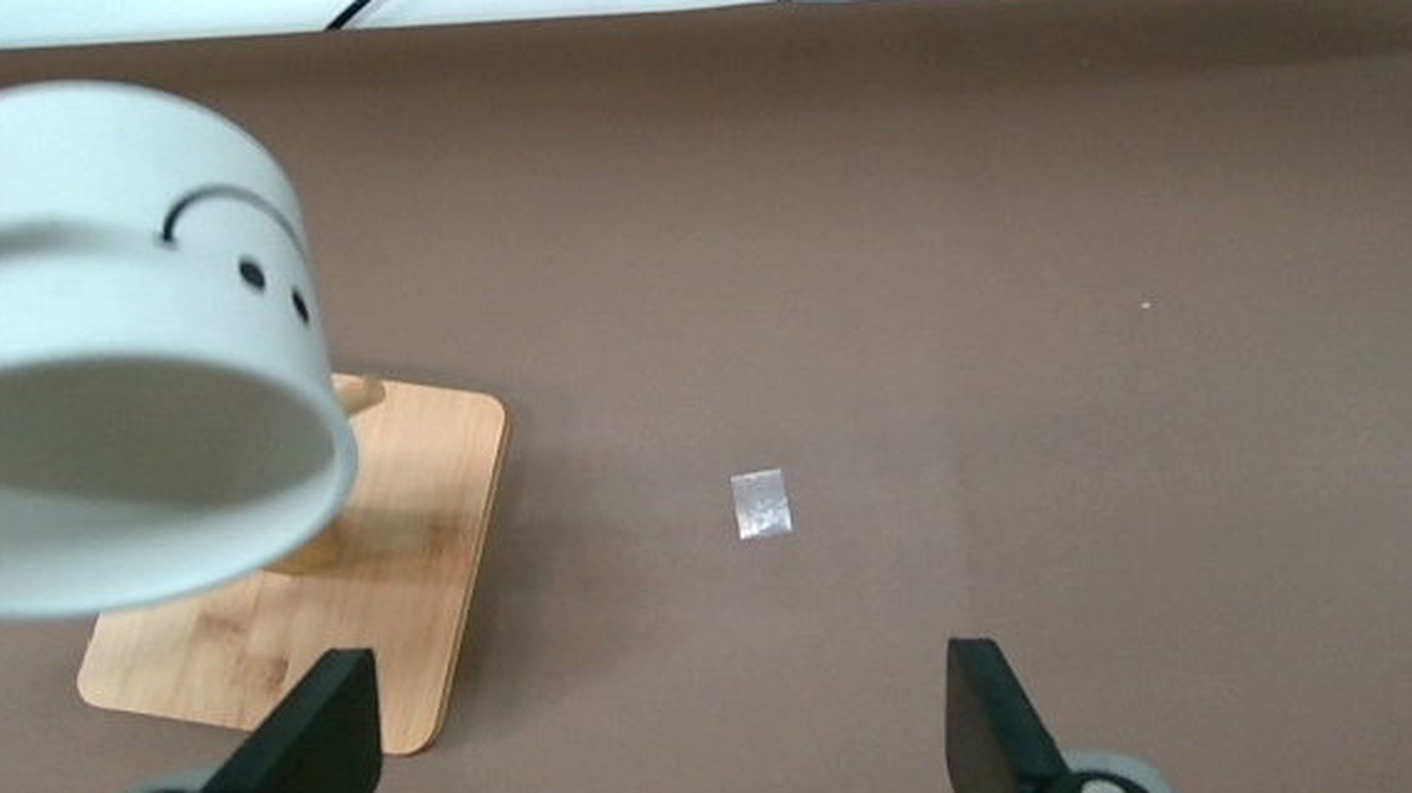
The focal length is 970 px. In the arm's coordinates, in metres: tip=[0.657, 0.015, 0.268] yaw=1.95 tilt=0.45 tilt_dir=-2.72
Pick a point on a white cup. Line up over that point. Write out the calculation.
White cup: at (137, 433)
Going straight down, the gripper lands at: (724, 661)
Gap right in the image ~ -0.140 m
Gap up in the image ~ 0.057 m
Image right, in the arm's axes = (cos(yaw), sin(yaw)) = (cos(1.95), sin(1.95)) = (-0.370, 0.929)
Image up, in the arm's axes = (-sin(yaw), cos(yaw)) = (-0.929, -0.370)
Move = gap right * image right + gap up * image up = -0.140 * (-0.370, 0.929) + 0.057 * (-0.929, -0.370) = (-0.001, -0.151) m
New position = tip + move = (0.657, 0.015) + (-0.001, -0.151) = (0.656, -0.136) m
Length of the move = sqrt((-0.001)**2 + (-0.151)**2) = 0.151 m
Lined up before the move (within 0.02 m)? 0.151 >= 0.02, so no
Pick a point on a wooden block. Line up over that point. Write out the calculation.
Wooden block: at (215, 657)
Going straight down, the gripper lands at: (724, 661)
Gap right in the image ~ -0.224 m
Gap up in the image ~ 0.005 m
Image right, in the arm's axes = (cos(yaw), sin(yaw)) = (cos(1.95), sin(1.95)) = (-0.370, 0.929)
Image up, in the arm's axes = (-sin(yaw), cos(yaw)) = (-0.929, -0.370)
Move = gap right * image right + gap up * image up = -0.224 * (-0.370, 0.929) + 0.005 * (-0.929, -0.370) = (0.078, -0.210) m
New position = tip + move = (0.657, 0.015) + (0.078, -0.210) = (0.735, -0.195) m
Length of the move = sqrt(0.078**2 + (-0.210)**2) = 0.224 m
Lined up before the move (within 0.02 m)? 0.224 >= 0.02, so no
